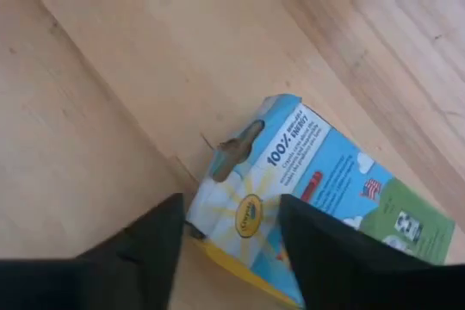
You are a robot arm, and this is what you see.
Right now, the crayon box near (307, 184) is 1.1 inches from the gripper tips.
